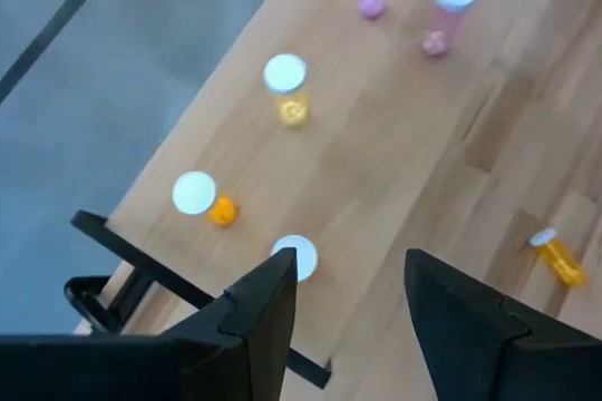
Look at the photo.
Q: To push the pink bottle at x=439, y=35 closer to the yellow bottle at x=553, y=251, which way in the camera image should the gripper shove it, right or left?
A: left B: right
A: B
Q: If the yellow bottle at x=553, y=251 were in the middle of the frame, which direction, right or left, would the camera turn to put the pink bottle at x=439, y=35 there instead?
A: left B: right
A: A
